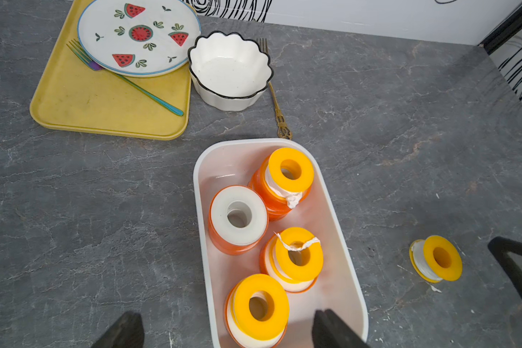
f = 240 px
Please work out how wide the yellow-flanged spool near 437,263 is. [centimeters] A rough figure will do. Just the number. 6
